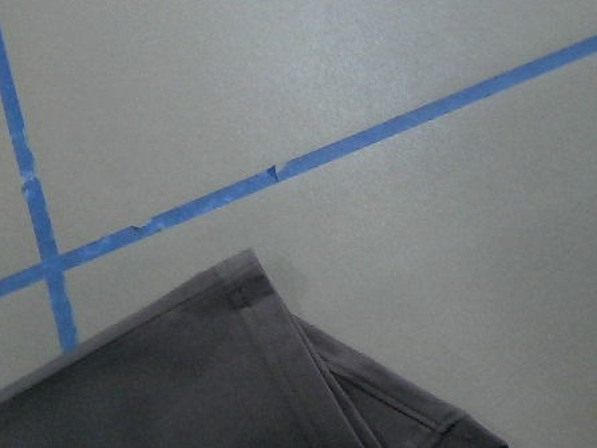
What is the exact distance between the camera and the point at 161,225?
33.3cm

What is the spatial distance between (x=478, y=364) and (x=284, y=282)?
0.100m

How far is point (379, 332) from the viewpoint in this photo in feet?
0.965

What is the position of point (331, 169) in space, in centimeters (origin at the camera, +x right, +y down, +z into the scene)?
(1.8, -3.0, 33.6)

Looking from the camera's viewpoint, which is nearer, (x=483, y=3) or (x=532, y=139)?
(x=532, y=139)

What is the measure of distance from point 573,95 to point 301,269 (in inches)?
6.98

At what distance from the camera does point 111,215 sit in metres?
0.339

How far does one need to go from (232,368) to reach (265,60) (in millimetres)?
186

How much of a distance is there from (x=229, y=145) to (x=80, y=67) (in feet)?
0.383

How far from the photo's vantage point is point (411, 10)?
1.241ft

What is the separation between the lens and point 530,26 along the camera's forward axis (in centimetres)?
36.2

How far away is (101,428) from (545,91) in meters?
0.289

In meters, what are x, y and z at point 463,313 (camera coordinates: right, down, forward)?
(0.079, 0.043, 0.293)

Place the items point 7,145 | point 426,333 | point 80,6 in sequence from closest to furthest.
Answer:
point 426,333 → point 7,145 → point 80,6

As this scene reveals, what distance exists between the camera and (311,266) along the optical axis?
31.3 centimetres

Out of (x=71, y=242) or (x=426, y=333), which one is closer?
(x=426, y=333)

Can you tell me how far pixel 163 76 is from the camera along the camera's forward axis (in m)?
0.378

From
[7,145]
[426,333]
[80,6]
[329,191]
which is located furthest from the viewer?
[80,6]

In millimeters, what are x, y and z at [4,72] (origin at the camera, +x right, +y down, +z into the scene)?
(-186, -96, 394)

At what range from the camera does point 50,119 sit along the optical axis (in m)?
0.373

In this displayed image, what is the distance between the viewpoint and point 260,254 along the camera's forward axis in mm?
318

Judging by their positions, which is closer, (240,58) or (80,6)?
(240,58)
